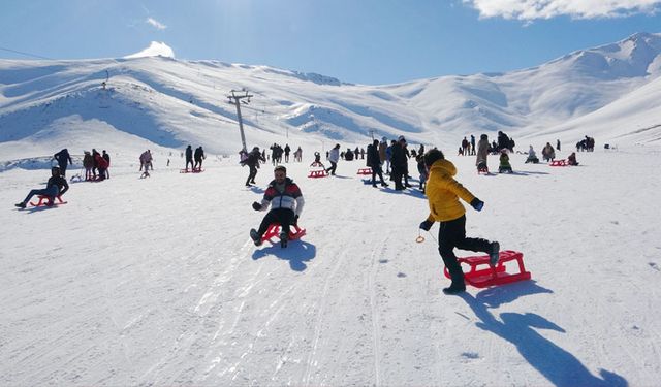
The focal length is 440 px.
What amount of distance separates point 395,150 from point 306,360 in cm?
1103

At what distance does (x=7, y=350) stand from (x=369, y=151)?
12.4 meters

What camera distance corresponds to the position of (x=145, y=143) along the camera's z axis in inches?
3029

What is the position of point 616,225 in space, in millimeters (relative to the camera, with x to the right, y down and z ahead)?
(5038, 565, 7695)

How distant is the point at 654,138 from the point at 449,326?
253 ft

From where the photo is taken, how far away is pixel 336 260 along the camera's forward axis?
6277 millimetres

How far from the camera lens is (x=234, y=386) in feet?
10.5

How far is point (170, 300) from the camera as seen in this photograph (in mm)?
4855

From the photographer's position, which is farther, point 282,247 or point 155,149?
point 155,149

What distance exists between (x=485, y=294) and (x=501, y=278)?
0.41 m

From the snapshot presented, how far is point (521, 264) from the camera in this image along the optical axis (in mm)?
5180

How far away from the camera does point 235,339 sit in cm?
393

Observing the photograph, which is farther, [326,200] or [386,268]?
[326,200]

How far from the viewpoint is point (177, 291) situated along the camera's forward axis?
202 inches

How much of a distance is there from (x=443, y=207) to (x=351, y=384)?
7.48 feet

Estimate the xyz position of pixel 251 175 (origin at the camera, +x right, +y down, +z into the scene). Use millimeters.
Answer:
(-2944, -654, 16250)

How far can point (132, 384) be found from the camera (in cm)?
329

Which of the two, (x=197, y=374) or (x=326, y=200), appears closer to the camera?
(x=197, y=374)

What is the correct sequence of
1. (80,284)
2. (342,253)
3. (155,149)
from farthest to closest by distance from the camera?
1. (155,149)
2. (342,253)
3. (80,284)

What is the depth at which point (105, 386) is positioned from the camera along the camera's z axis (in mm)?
3275

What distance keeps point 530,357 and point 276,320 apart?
227 cm

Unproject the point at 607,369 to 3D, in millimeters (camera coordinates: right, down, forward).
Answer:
(2063, 1314, 3244)

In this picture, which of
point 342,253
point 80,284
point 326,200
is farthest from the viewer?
point 326,200
